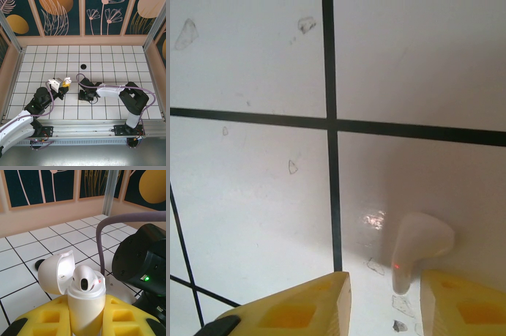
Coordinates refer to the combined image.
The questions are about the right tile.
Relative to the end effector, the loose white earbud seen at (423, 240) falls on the right.
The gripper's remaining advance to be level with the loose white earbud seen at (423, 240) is 0.6 centimeters.
